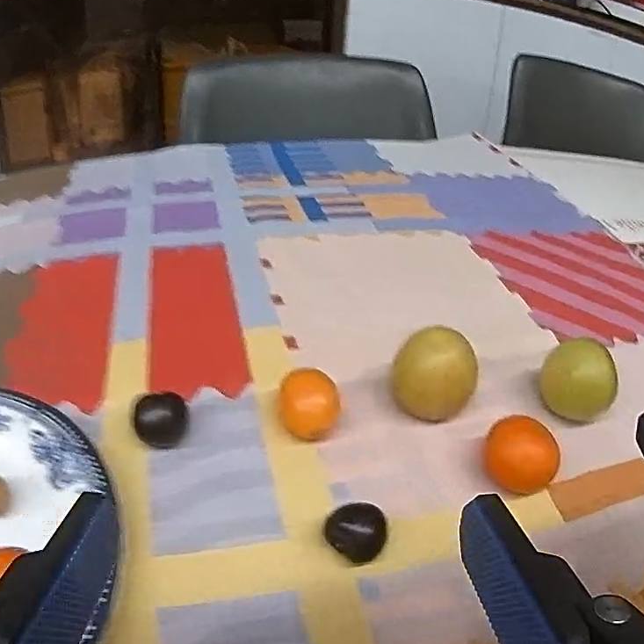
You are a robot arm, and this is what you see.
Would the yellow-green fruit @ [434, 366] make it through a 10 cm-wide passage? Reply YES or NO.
YES
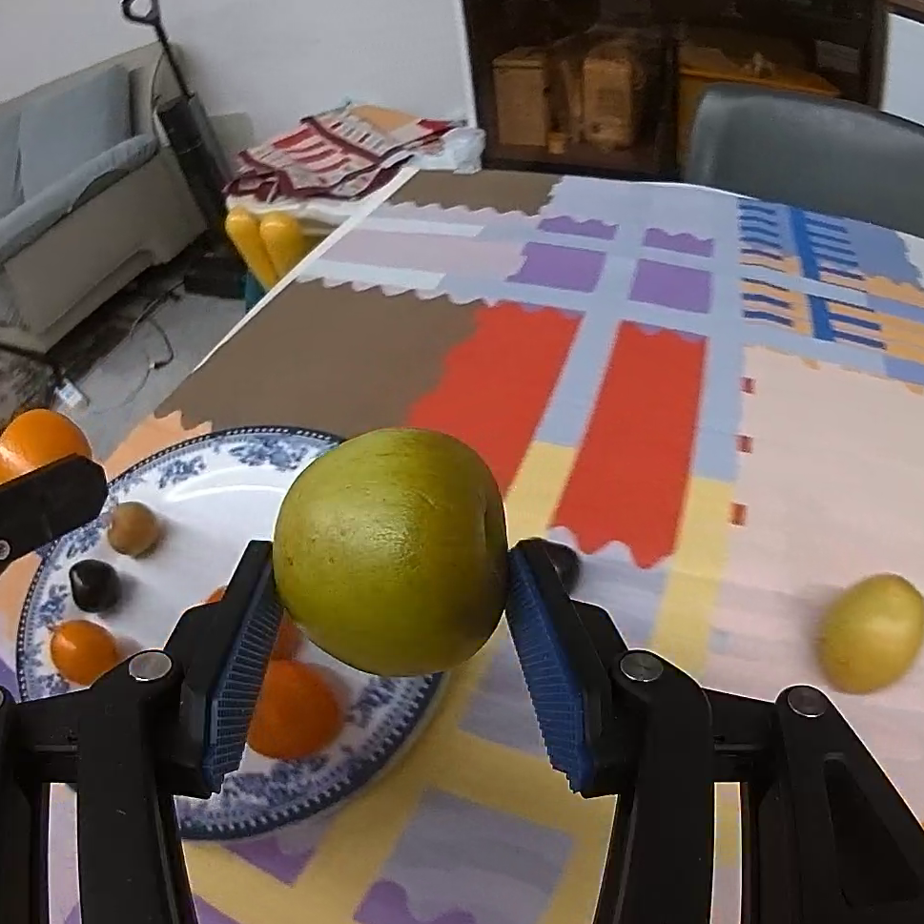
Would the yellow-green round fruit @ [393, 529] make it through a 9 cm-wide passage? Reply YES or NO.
YES
